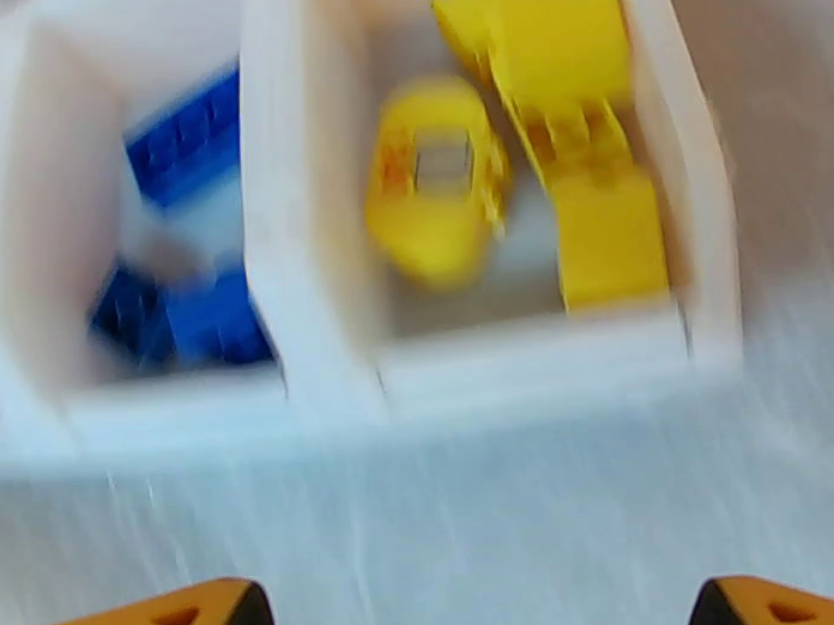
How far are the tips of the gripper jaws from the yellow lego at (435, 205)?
That's about 17.8 cm.

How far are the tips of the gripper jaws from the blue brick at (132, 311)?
That's about 23.2 cm.

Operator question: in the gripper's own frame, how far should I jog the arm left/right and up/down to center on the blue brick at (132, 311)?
Go 12.6 cm left and 8.4 cm down.

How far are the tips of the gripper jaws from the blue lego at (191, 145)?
That's about 25.4 cm.

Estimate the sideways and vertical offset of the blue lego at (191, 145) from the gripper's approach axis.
You'd move 11.0 cm left and 3.9 cm down.

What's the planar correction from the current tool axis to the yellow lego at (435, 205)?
Go 1.0 cm left and 3.8 cm down.

